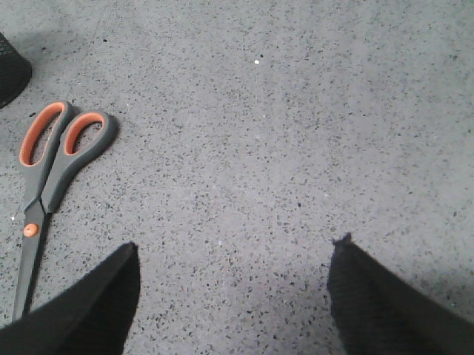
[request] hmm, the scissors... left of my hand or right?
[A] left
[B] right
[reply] [A]
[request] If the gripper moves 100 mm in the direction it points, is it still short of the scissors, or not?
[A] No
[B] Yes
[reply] [B]
